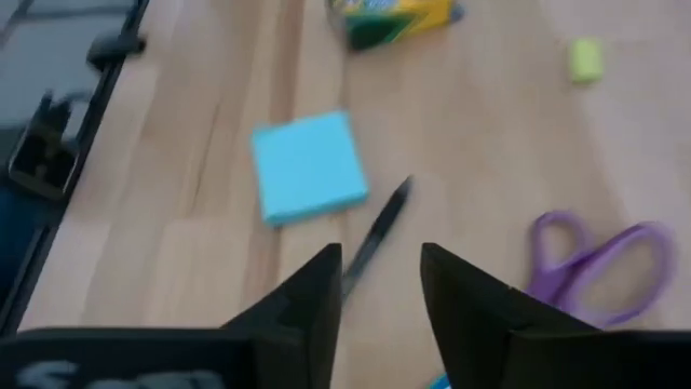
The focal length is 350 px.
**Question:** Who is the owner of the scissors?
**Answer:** The photo does not show who owns the scissors, so this cannot be determined.

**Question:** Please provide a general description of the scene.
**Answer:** Several small items are spread across a tabletop, including a blue square pad, a dark pen, a pair of scissors and a small yellowish block. A colorful object is partly visible at the top edge, and dark equipment runs along the left side. Two black gripper fingers extend into view from the bottom.

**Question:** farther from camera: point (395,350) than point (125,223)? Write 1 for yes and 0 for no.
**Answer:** 0

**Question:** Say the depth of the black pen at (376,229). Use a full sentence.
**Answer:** From the viewpoint of this photo, the black pen at (376,229) is 9.6 inches away.

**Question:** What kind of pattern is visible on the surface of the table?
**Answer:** Wood grain in light planks

